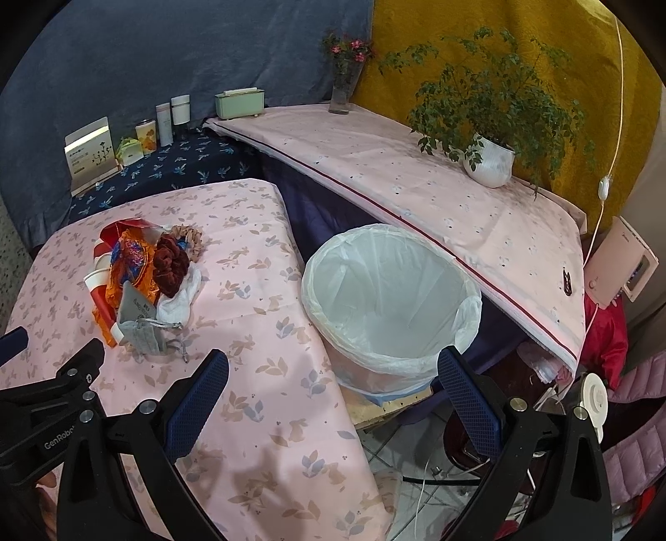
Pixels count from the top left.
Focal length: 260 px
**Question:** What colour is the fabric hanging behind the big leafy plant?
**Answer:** The fabric behind the plant is mustard yellow.

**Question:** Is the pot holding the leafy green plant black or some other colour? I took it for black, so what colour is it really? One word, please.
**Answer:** White

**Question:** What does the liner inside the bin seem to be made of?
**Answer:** Thin, translucent plastic

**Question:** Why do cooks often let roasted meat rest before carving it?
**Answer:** Resting helps the meat hold on to its juices when it is cut.

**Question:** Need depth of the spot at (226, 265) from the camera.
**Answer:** 35.2 centimetres.

